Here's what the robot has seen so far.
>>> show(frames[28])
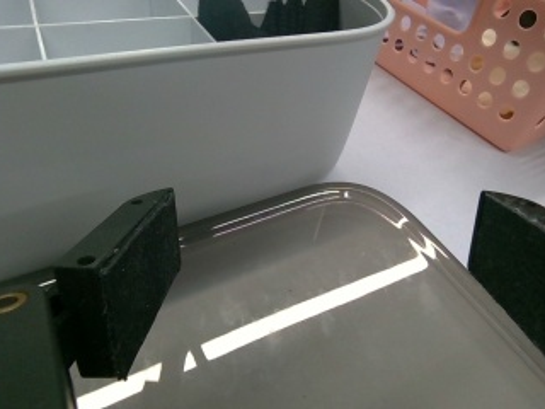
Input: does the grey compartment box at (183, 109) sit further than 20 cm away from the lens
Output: No.
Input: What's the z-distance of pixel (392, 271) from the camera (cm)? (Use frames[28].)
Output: Approx. 14.7 cm.
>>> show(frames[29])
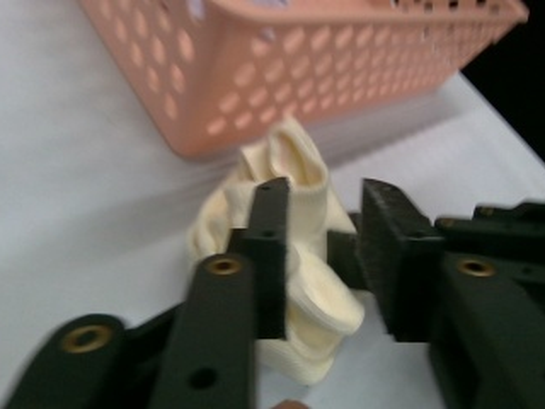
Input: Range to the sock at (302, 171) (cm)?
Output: Approx. 14.2 cm.
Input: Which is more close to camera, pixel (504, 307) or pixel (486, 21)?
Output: Pixel (504, 307).
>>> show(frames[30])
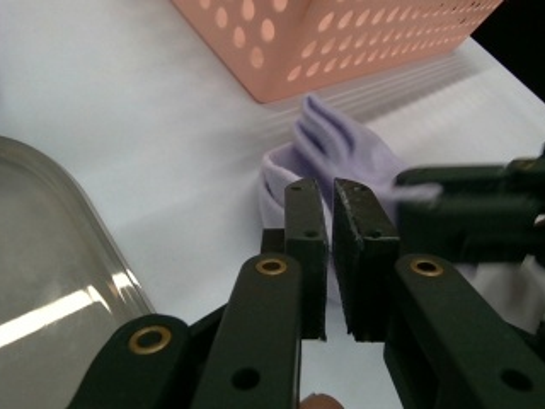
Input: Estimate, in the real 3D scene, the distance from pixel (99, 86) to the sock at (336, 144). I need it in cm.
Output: Approx. 10.7 cm.
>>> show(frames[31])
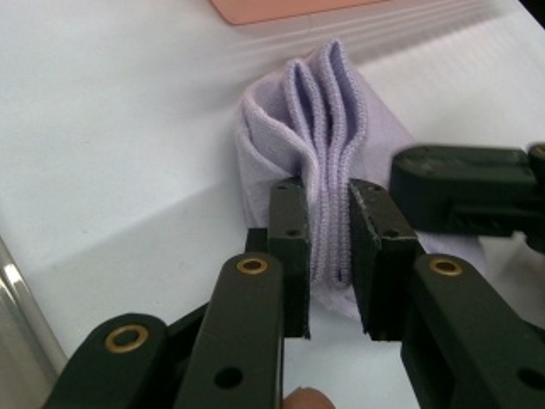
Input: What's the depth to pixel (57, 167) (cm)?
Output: Approx. 10.1 cm.
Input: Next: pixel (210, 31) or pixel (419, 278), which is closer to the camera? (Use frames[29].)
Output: Pixel (419, 278).
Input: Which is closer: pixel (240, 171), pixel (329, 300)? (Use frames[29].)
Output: Pixel (329, 300).
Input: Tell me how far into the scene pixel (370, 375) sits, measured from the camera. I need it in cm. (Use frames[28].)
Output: Approx. 11.9 cm.
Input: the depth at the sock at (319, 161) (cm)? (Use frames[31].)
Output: Approx. 9.8 cm.
